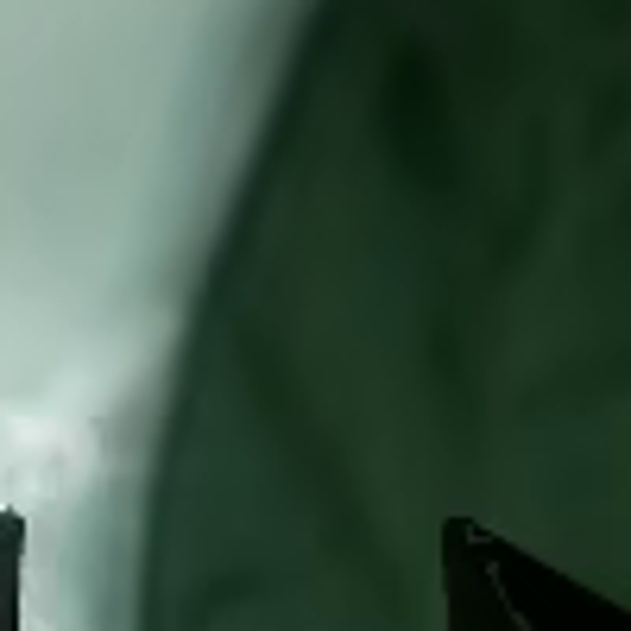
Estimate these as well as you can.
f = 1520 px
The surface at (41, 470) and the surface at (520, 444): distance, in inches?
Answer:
4.7 in or so.
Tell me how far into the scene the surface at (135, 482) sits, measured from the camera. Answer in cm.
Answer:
26.1 cm.
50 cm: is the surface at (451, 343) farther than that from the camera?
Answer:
no
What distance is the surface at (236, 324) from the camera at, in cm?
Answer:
Approximately 25.8 cm.
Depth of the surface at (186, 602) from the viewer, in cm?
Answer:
Depth: 28.4 cm.
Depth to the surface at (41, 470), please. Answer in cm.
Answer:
About 24.6 cm.
